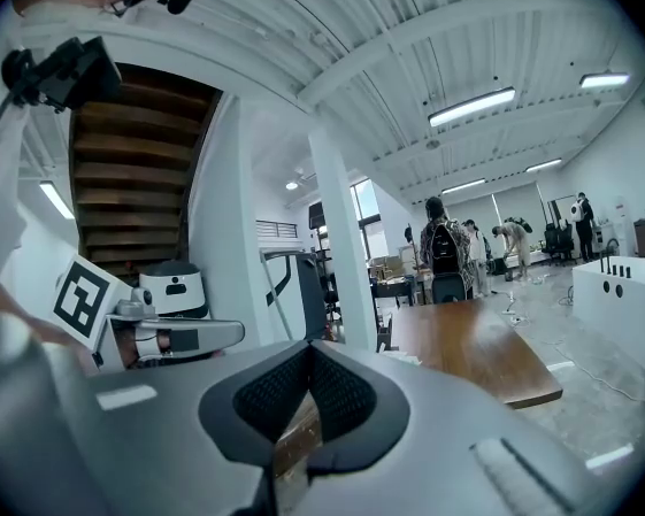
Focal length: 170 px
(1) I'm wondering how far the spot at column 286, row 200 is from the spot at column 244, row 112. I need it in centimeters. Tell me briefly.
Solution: About 696.1 centimeters.
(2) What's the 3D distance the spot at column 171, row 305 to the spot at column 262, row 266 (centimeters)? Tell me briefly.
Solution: Looks like 83.5 centimeters.
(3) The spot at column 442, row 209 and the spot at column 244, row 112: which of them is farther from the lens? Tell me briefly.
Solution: Farther: the spot at column 442, row 209
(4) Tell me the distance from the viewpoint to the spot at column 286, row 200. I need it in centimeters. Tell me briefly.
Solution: 774.6 centimeters from the camera.
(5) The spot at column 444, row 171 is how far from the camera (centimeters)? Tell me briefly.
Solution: About 332.3 centimeters from the camera.
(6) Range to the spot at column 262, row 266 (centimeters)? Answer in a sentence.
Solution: It's roughly 100.0 centimeters from the lens.
